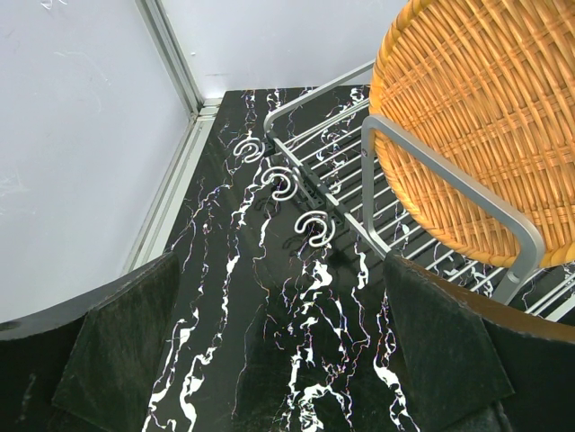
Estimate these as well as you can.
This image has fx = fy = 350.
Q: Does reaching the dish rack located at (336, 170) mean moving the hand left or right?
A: Right
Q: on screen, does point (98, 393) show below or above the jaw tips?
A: Below
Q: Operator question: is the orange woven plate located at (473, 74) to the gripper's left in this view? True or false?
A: False
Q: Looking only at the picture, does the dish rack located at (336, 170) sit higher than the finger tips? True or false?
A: True
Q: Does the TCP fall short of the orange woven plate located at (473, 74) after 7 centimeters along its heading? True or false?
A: True
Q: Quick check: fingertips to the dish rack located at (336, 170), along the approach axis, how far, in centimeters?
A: 33.8 centimeters
